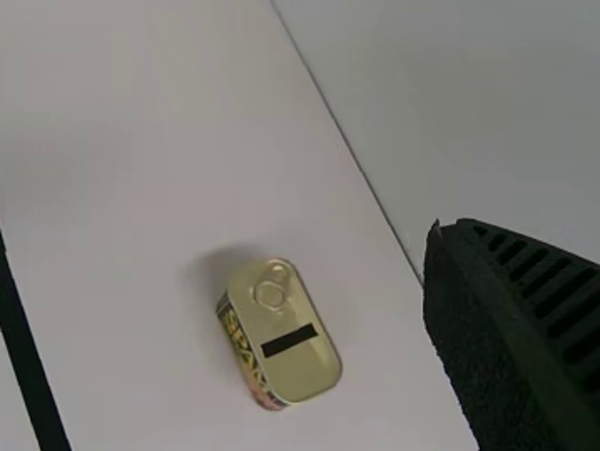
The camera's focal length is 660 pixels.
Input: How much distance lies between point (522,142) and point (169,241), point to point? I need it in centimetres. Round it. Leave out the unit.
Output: 26
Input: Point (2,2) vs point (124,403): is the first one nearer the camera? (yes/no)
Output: No.
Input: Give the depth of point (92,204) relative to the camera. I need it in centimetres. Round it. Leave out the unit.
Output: 49
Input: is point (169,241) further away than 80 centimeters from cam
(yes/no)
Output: No.
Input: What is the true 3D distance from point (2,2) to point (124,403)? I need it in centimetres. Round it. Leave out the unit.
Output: 35
